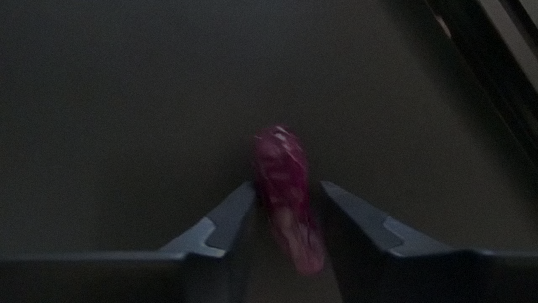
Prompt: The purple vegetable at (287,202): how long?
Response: Probably 5.5 centimetres.

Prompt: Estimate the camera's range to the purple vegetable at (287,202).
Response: Estimated at 9.5 centimetres.

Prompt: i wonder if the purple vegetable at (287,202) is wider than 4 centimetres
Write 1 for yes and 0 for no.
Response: 0

